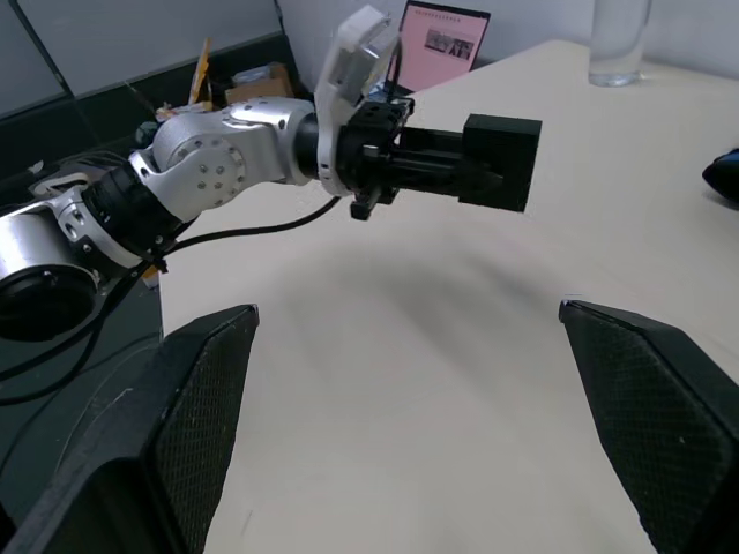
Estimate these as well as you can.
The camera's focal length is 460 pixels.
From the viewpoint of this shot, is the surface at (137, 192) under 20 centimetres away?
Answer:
Nope.
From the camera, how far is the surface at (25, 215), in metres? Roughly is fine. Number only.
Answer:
0.29
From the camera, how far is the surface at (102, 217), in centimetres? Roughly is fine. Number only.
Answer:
30
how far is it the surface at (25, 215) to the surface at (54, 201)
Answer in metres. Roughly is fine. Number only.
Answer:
0.02
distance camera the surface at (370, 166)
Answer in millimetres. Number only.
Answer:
290
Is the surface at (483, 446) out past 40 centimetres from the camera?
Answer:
Nope.
